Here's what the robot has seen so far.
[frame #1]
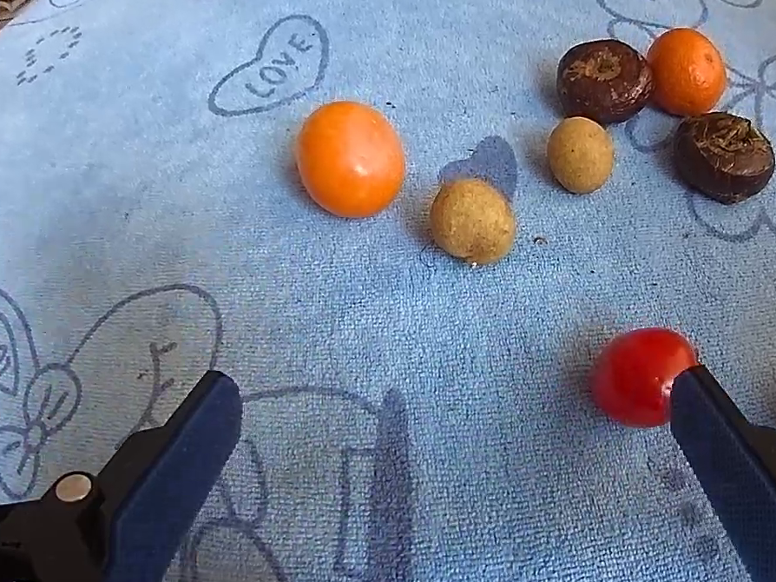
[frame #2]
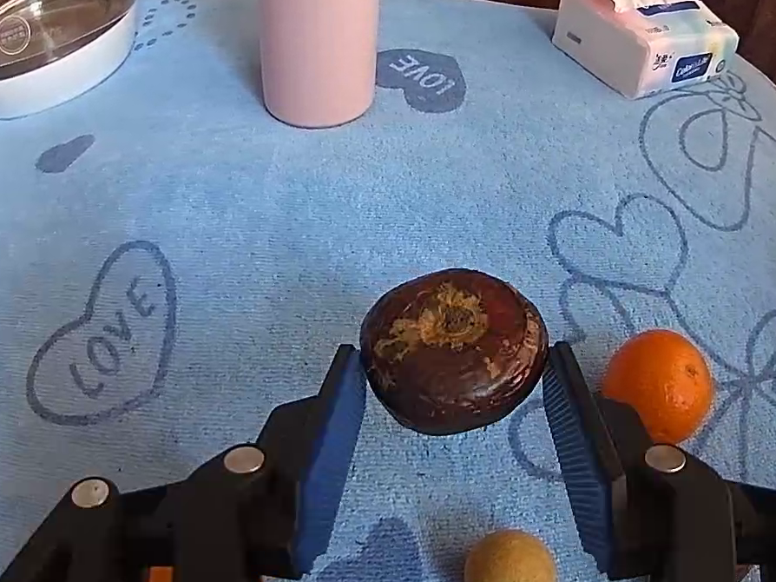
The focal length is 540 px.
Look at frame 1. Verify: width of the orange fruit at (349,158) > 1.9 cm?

yes

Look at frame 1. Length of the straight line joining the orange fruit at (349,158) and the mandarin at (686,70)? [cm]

about 14.3 cm

